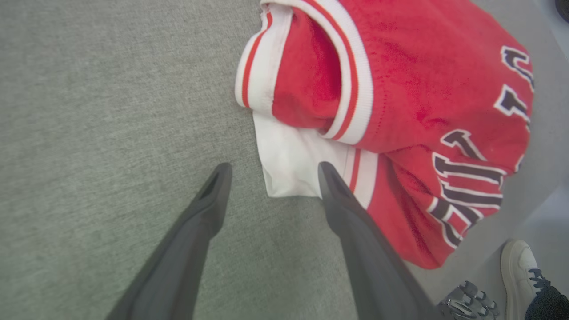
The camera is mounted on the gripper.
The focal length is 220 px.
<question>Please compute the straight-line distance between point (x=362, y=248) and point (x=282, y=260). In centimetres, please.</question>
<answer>about 7.9 cm</answer>
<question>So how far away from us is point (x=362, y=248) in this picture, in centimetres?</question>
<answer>about 6.4 cm</answer>
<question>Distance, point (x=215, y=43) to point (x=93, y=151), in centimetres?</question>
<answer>about 9.5 cm</answer>
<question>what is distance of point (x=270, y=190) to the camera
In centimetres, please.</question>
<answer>about 13.1 cm</answer>
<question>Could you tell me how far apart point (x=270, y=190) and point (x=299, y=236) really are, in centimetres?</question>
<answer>about 3.5 cm</answer>
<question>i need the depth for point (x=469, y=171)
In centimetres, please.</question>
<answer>about 12.0 cm</answer>
